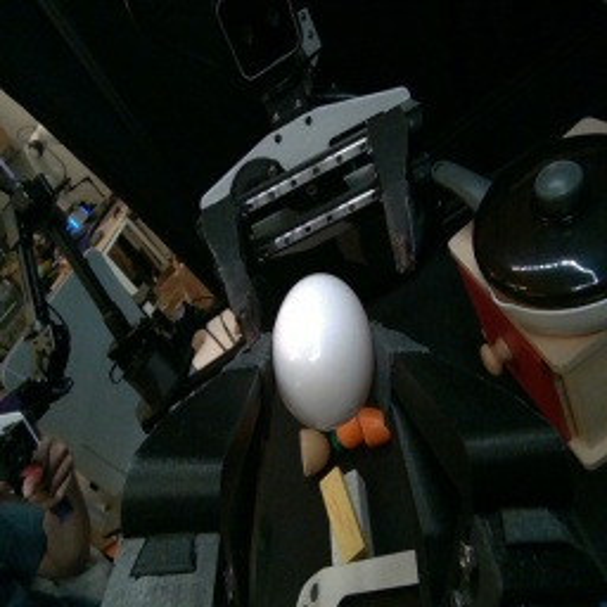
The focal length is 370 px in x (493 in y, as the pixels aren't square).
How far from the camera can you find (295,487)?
1.716ft

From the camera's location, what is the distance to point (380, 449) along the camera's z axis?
0.475 metres

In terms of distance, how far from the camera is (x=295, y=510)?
49.9 cm

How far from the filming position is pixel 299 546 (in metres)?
0.464

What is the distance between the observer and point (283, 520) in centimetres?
50.2

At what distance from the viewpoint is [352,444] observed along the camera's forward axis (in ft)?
1.598

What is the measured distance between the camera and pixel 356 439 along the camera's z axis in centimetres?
48.5

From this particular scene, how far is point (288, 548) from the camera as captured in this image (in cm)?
47.1

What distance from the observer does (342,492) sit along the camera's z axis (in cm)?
42.9
